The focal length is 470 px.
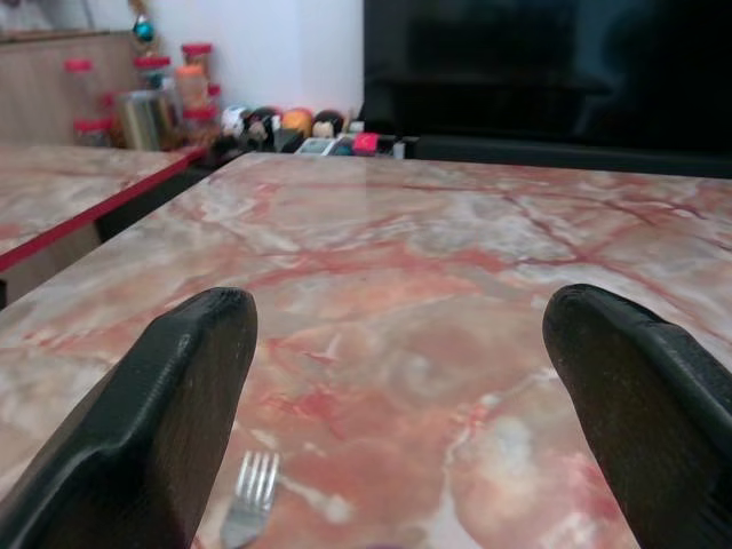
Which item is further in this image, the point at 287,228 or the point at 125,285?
the point at 287,228

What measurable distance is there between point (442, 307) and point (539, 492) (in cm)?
19.6

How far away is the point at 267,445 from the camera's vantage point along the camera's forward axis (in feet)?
1.026

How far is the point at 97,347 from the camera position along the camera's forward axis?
1.333 ft

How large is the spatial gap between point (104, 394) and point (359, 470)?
0.260 metres

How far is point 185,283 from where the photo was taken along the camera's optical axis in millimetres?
494

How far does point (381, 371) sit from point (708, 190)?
25.36 inches

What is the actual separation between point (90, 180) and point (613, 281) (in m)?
0.821

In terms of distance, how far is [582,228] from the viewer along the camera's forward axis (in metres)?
0.590

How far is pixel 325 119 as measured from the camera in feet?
4.782

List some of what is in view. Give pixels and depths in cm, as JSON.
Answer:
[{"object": "fork", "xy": [247, 502], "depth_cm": 27.6}]

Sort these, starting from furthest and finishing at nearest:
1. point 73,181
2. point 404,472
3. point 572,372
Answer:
point 73,181
point 404,472
point 572,372

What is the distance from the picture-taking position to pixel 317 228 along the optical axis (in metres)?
0.599

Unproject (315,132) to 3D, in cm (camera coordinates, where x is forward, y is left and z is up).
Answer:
(144.5, 17.9, 45.1)

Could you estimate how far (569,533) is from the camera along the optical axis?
0.259 metres

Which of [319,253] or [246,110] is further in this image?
[246,110]

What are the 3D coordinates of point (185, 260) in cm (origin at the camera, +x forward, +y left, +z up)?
(53.6, 21.6, 1.9)

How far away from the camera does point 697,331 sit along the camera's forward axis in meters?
0.408
